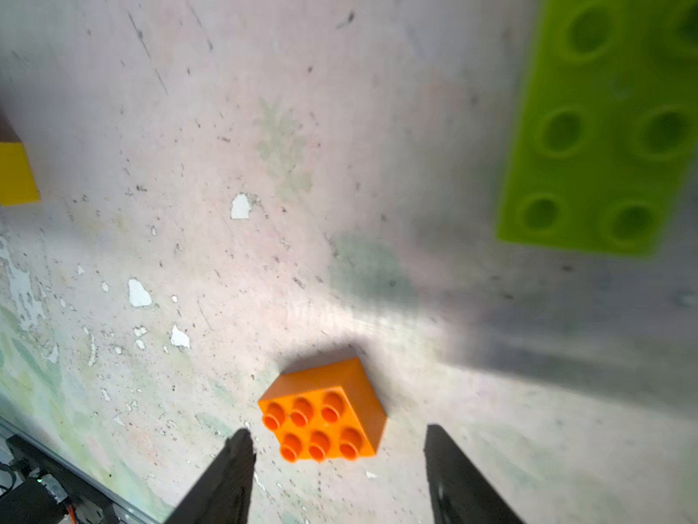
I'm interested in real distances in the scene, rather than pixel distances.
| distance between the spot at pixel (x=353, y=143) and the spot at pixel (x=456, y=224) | 0.04 m |
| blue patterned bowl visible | No |
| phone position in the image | Not visible |
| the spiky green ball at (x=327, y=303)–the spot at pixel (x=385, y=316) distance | No spiky green ball in view |
